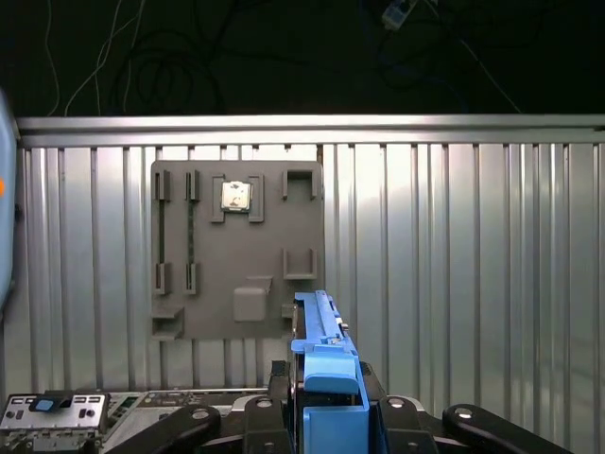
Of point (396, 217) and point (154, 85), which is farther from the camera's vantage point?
point (154, 85)

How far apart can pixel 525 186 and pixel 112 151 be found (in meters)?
0.52

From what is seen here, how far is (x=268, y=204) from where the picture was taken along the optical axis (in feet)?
1.49

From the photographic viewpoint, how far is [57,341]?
1.492ft

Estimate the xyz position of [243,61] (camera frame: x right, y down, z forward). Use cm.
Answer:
(-19.9, -57.6, 125.3)

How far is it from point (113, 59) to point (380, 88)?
90.5cm

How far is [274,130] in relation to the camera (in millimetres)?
460

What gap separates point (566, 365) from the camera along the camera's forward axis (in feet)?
1.56

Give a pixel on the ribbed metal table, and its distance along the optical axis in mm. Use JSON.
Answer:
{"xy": [453, 246], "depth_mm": 469}

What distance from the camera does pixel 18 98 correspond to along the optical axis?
1.24 meters

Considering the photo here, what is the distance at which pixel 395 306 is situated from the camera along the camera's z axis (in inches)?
18.39

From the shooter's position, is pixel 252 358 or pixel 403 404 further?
pixel 252 358

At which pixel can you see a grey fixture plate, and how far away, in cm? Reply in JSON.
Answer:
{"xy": [237, 246], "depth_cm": 45.3}

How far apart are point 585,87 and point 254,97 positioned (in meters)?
1.16

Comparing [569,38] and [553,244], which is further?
[569,38]

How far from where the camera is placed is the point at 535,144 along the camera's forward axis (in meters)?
0.47

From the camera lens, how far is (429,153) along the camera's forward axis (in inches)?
18.40

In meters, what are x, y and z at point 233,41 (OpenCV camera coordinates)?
(-0.234, -0.642, 1.249)

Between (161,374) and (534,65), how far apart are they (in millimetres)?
1495

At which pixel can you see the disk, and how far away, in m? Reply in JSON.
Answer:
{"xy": [323, 364], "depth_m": 0.122}
